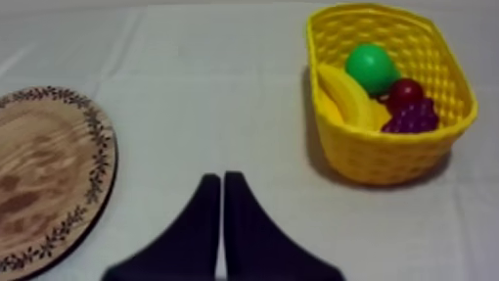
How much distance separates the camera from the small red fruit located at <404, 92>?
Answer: ~42.2 cm
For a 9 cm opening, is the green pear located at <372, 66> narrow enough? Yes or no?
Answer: yes
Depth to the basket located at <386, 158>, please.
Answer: ~32.8 cm
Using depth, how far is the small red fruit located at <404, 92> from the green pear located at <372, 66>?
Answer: ~5.2 cm
